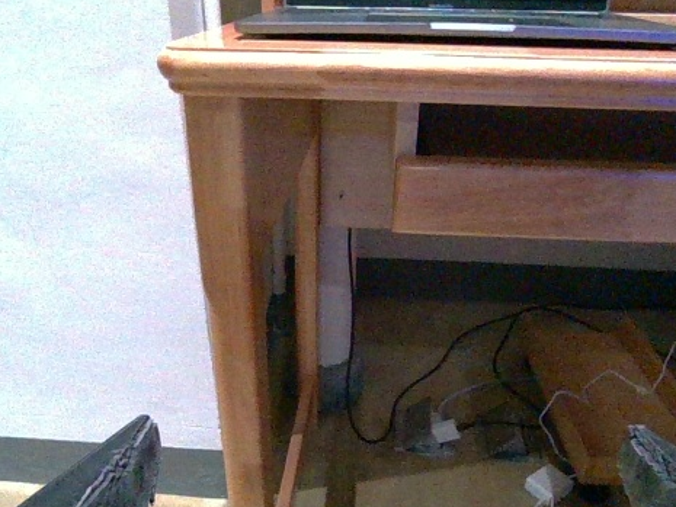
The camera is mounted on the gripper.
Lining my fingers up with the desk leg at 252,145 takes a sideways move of 6 cm left.
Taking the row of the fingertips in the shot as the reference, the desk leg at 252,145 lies above it.
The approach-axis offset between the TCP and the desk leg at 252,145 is 31 cm.
